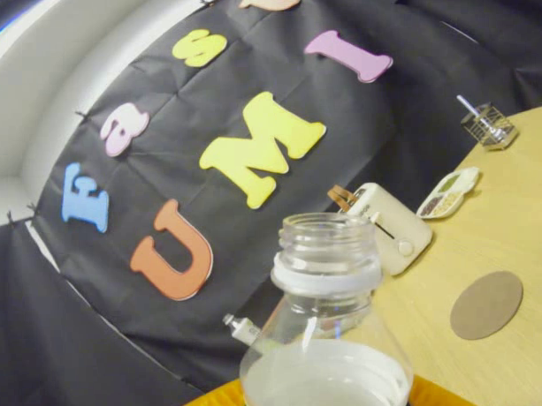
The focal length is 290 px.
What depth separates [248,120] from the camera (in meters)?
0.921

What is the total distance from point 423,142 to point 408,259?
49.7 centimetres

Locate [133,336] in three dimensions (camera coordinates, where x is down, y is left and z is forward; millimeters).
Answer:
(518, 542, 850)

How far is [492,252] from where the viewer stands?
0.299m

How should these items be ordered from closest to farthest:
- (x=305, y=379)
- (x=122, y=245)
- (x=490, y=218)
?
(x=305, y=379), (x=490, y=218), (x=122, y=245)

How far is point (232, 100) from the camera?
94.8 cm

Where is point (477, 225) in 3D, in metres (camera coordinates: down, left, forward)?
(0.030, -0.353, 0.401)

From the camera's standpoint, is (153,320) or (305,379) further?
(153,320)

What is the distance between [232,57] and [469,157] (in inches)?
37.06

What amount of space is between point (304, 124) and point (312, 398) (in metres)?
0.882

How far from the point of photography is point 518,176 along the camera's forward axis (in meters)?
0.385

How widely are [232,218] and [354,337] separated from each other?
829mm

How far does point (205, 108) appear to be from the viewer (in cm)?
96.1

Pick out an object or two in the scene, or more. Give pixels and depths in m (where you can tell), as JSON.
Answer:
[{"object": "black cloth wall", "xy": [19, 353]}, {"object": "cream toaster", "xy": [392, 229], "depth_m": 0.483}, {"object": "small oval dish", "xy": [449, 192], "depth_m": 0.587}, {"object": "round brown coaster", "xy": [486, 304], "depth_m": 0.224}, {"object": "wire basket", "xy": [489, 125]}, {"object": "bottle", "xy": [325, 353], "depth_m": 0.075}]

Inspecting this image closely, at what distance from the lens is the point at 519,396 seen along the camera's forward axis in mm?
92

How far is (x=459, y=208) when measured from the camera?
0.526m

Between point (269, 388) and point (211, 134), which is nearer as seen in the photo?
point (269, 388)

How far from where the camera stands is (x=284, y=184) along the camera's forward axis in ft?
2.849
